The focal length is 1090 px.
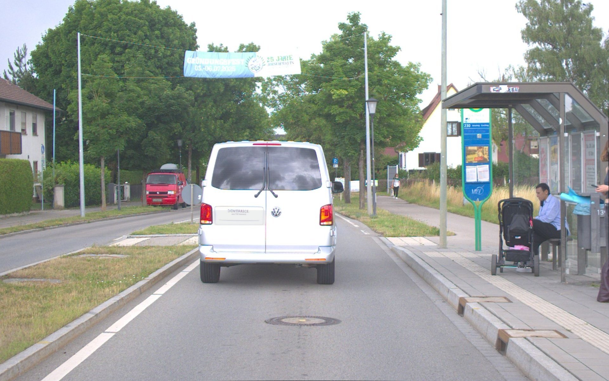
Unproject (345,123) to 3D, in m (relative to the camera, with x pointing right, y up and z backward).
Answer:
(1.85, 2.67, -46.73)

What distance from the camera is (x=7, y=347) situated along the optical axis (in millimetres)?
8882

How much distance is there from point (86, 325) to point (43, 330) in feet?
2.14

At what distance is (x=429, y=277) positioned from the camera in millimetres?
16319

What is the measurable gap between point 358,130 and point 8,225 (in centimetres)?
1691

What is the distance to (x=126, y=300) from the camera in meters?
12.1

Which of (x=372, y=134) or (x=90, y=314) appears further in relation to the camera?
(x=372, y=134)

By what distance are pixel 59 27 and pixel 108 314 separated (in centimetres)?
6190

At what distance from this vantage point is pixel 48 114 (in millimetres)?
65355

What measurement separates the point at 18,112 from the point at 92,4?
12.4 m

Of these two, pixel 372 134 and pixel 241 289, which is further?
pixel 372 134

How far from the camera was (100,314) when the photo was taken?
1097cm

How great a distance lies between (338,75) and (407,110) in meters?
3.23

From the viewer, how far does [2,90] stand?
55.3 metres

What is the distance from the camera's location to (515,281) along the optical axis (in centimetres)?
1415

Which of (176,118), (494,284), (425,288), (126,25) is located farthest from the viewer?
(126,25)

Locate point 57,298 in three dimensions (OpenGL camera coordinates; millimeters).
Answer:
(-2853, -1294, -12665)

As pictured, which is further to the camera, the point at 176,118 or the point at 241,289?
the point at 176,118

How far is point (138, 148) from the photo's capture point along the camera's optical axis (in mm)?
49933

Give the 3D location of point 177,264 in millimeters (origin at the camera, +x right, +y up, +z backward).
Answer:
(-1958, -1202, -16985)

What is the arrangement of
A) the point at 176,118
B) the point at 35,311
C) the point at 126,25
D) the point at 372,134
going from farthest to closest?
the point at 126,25 > the point at 176,118 > the point at 372,134 > the point at 35,311

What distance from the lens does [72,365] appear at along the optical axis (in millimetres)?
8557

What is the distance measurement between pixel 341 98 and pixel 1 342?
3612cm
